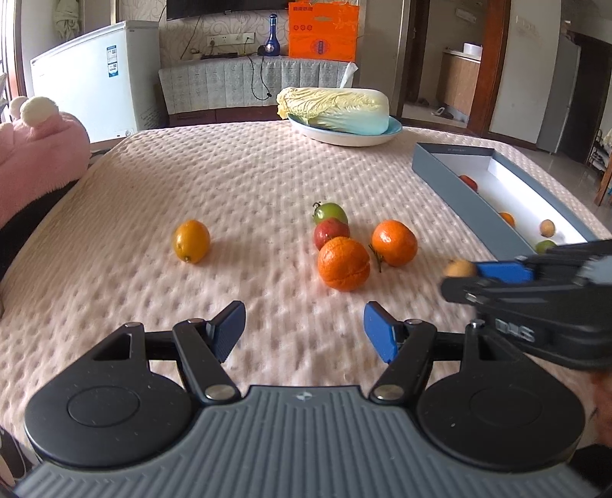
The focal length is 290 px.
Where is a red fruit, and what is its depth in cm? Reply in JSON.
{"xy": [330, 229], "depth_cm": 23.1}
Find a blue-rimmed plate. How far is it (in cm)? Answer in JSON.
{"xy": [343, 139], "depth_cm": 40.9}
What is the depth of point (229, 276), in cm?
21.8
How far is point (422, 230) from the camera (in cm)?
27.7
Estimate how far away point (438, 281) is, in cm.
22.2
